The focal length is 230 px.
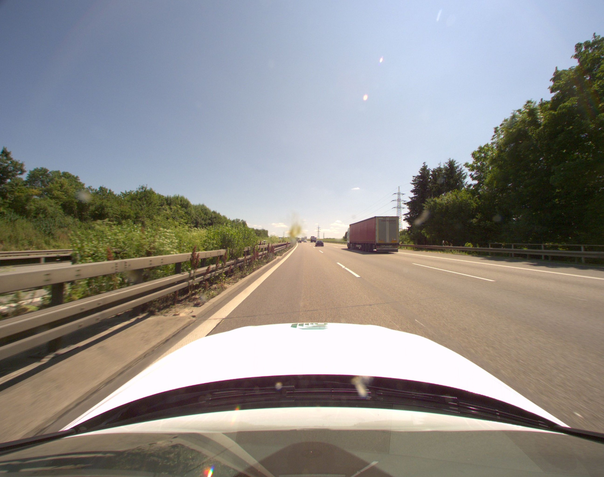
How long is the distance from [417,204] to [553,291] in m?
34.7

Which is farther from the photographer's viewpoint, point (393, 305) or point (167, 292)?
point (393, 305)

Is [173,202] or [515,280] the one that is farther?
[173,202]

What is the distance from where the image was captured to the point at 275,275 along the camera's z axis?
33.0ft

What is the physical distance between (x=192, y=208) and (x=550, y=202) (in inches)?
2477

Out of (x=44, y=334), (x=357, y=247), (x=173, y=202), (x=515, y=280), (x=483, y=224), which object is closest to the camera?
(x=44, y=334)

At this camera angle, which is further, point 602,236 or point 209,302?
point 602,236

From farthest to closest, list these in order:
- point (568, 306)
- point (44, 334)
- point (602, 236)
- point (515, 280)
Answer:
point (602, 236)
point (515, 280)
point (568, 306)
point (44, 334)

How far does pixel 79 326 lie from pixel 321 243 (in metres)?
49.3

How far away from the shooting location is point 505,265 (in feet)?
41.1

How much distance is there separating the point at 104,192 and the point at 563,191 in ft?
178

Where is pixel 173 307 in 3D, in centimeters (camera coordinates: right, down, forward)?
(-282, 148, 482)

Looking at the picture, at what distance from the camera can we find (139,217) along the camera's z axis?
40206 mm

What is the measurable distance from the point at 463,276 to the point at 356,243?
24076mm

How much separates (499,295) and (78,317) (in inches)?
340

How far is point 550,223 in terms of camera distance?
18300mm

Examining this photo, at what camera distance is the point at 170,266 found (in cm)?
538

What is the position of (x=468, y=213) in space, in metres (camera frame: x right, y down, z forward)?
(18.00, -2.58, 25.15)

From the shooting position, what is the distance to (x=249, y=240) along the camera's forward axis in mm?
11195

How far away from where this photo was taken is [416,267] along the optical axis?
13.5m

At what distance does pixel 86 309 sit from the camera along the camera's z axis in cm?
275

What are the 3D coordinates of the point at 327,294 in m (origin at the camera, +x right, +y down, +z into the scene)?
(0.59, 1.61, 6.37)

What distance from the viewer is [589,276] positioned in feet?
28.8
